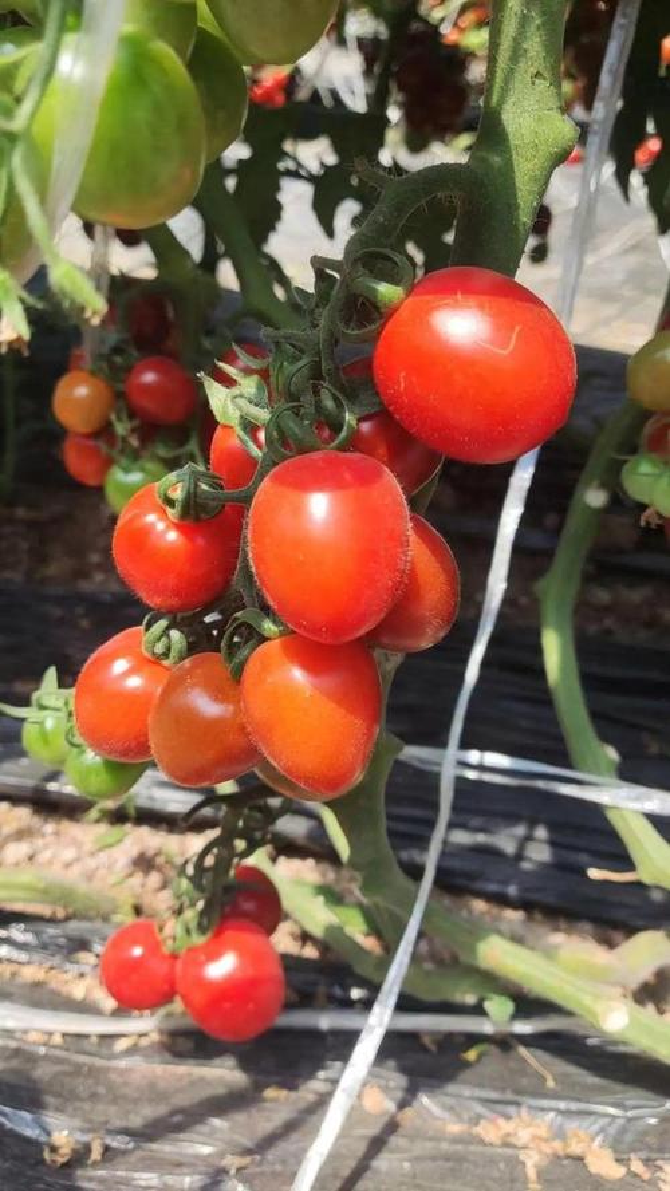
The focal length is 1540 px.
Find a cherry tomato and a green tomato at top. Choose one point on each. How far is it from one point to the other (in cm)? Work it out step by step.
Cherry tomato: pixel (476, 365), depth ~ 25.4 cm
Green tomato at top: pixel (131, 134), depth ~ 23.5 cm
Difference across the image ~ 6.3 cm
Depth difference = 25.4 - 23.5 = 1.9 cm
Distance = sqrt(difference across the image**2 + depth difference**2) = sqrt(6.3**2 + 1.9**2) = 6.6 cm
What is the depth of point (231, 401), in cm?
28.4
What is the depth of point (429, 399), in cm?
25.7
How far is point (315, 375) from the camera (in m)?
0.274
